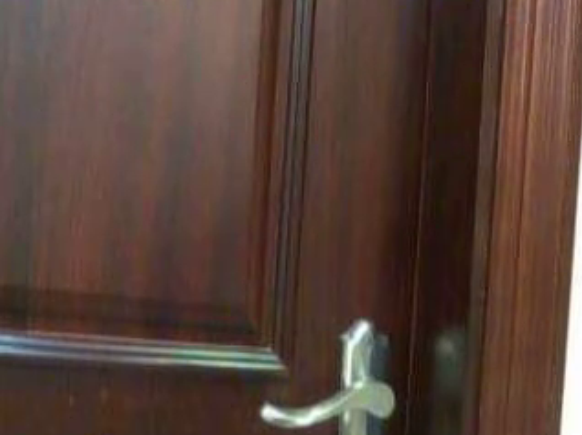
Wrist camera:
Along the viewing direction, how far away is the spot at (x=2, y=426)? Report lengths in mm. 470
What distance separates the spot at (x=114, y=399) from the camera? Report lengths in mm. 493
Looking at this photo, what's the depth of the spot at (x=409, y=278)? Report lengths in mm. 554
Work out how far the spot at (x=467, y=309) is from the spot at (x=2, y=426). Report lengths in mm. 388
